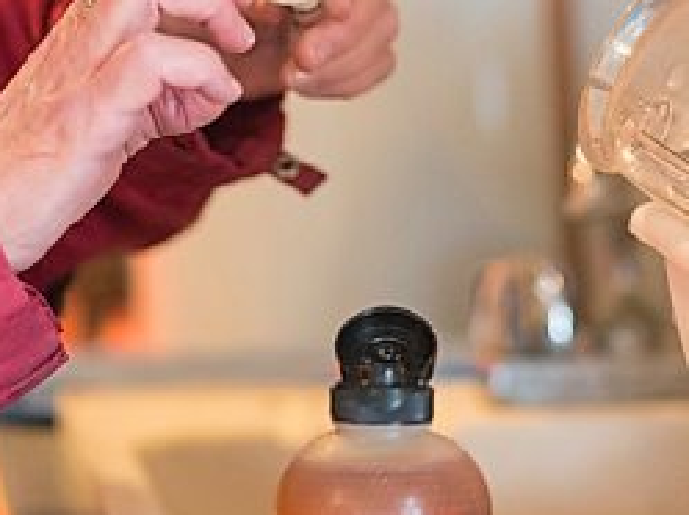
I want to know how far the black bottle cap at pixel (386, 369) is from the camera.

About 160.4cm.

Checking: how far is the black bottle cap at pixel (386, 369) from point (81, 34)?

That's roughly 18.2cm.

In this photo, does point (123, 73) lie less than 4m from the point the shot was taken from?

Yes.

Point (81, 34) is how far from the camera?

I'd say 165.5cm.

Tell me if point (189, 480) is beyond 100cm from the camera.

Yes.

